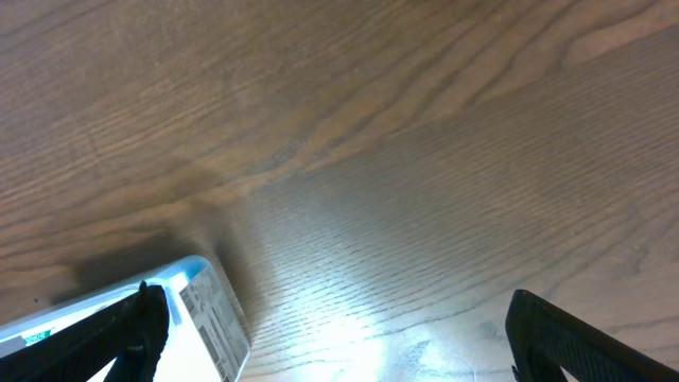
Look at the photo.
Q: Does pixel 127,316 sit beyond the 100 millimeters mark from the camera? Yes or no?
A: no
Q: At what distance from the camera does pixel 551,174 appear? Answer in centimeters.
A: I'd say 27.7 centimeters.
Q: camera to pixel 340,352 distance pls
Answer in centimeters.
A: Around 32.0 centimeters.
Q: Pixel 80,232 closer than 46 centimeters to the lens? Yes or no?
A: yes
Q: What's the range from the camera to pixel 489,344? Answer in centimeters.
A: Roughly 30.5 centimeters.
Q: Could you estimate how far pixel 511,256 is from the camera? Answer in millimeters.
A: Depth: 291 millimeters.
